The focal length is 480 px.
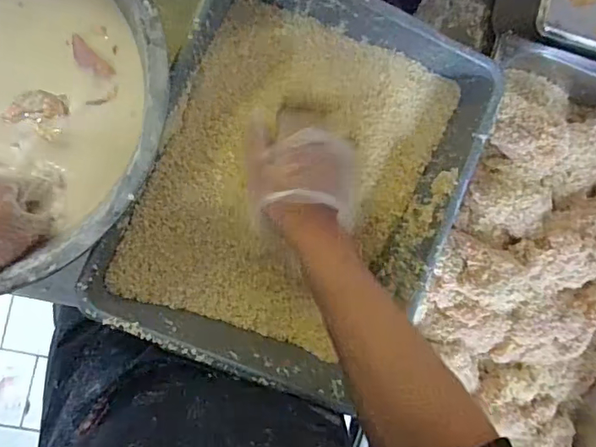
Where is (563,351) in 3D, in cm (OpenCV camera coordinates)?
(30.1, 14.3, 58.7)

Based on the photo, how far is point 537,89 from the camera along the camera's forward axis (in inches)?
21.24

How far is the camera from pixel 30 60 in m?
0.44

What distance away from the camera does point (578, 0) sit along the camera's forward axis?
23.98 inches

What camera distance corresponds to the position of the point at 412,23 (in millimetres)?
448

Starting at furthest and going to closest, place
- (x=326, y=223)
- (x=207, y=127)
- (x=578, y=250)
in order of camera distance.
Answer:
(x=578, y=250) → (x=207, y=127) → (x=326, y=223)

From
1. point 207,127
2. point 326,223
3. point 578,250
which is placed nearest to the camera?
point 326,223

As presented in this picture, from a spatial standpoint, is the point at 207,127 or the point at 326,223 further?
the point at 207,127

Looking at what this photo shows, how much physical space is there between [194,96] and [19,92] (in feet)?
0.57

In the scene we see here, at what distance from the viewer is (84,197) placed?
456 millimetres

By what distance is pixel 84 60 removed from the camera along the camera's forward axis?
448 mm

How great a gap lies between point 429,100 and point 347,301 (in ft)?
0.79

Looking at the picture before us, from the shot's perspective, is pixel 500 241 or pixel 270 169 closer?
pixel 270 169

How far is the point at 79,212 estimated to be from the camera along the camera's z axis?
45.3cm

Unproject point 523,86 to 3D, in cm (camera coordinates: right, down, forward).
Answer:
(24.8, -15.4, 53.9)

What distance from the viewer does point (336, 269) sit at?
1.393ft

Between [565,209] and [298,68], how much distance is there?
34.0 cm

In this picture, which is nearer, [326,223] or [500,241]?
[326,223]

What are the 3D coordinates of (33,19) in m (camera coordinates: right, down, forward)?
(-0.266, -0.205, 0.447)

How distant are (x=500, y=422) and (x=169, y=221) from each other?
43.1 cm

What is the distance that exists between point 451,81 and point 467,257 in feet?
0.62

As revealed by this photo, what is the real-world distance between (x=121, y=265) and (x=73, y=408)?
129 millimetres

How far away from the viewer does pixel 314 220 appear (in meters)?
0.43
